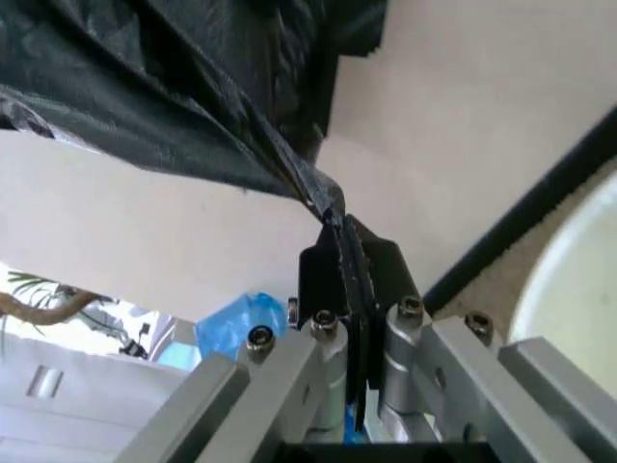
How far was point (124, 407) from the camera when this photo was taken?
1002 millimetres

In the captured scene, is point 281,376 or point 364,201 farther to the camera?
point 364,201

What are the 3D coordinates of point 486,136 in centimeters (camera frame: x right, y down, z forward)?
(24.7, -10.1, 42.2)

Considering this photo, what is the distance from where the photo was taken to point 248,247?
54.4 cm

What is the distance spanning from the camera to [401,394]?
9.6 centimetres

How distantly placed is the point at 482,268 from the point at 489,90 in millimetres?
270

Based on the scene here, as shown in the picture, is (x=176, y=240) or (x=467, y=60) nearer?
(x=467, y=60)

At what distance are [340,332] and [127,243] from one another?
0.522m

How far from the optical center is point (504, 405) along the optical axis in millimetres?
61

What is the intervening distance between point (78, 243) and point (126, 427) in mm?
670

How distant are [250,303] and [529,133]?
492 mm

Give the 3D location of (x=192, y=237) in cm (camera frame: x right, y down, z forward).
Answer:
(-18.9, 0.2, 52.7)

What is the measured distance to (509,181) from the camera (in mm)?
465

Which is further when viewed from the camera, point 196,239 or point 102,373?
point 102,373

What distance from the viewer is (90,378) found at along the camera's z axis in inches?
39.28

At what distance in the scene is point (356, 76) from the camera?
382 millimetres

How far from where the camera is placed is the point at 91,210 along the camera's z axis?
18.92 inches
